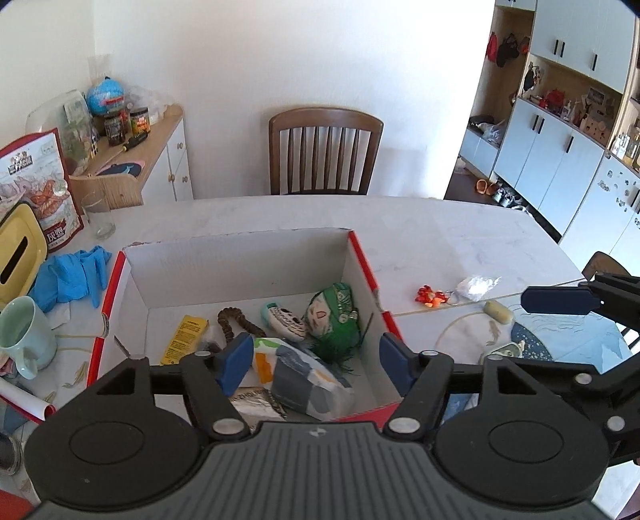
In this image, the depth of pixel <507, 97> is roughly 2227 mm.
In this image, the depth of pixel <224, 376> is roughly 97 mm.
In this image, the depth of pixel <526, 202> is roughly 2118 mm.
In this image, the depth of pixel <495, 169> is roughly 2361 mm.
In this image, the depth of pixel <189, 304> is roughly 377 mm.
In this image, the depth of pixel <557, 327> is roughly 405 mm.
